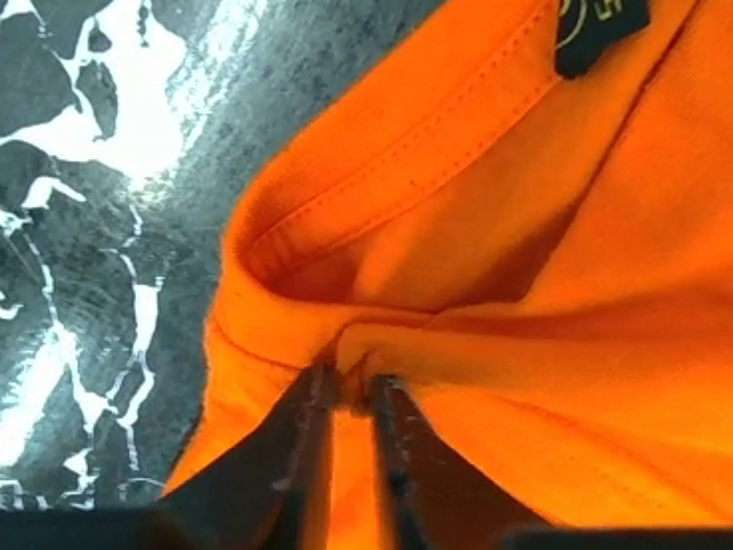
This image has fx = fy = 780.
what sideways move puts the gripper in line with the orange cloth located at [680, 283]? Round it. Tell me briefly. It comes to 0.06 m to the right.
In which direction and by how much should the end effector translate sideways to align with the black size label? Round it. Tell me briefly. About 0.04 m to the right.
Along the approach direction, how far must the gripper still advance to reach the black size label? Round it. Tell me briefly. Still 0.03 m.
